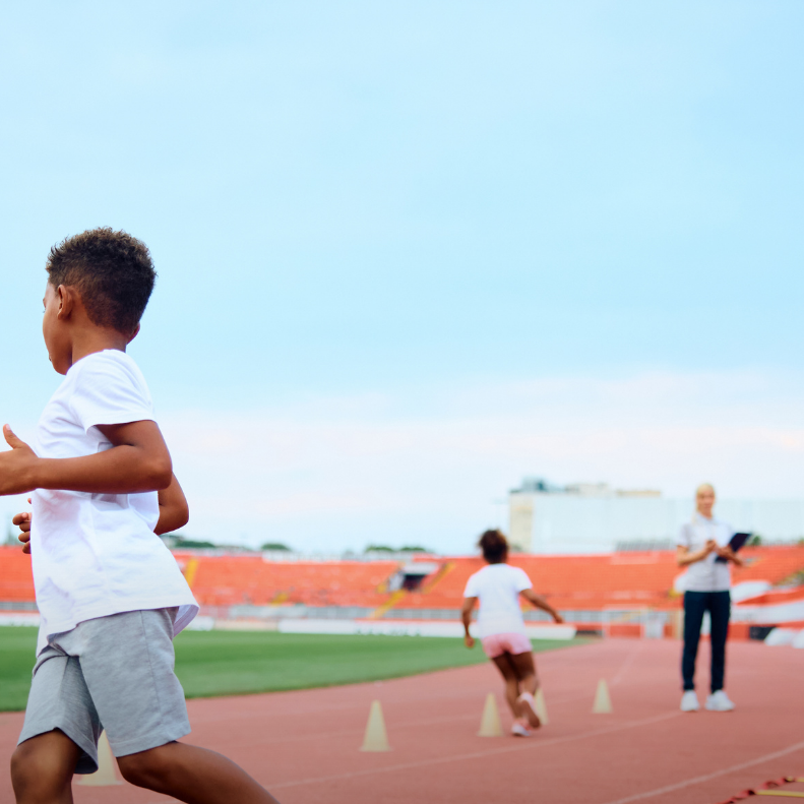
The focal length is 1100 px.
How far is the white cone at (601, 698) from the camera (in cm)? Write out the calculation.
Endpoints: (602, 678), (602, 714)
True size ≈ 40.8 cm
Apparent size = 714 − 678 = 36 px
Distance = focal length × true size / apparent size = 1100 × 40.8 / 36 = 1246.7 cm
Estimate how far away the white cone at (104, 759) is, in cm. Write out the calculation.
Endpoints: (103, 731), (103, 785)
True size ≈ 36.8 cm
Apparent size = 785 − 731 = 54 px
Distance = focal length × true size / apparent size = 1100 × 36.8 / 54 = 749.6 cm
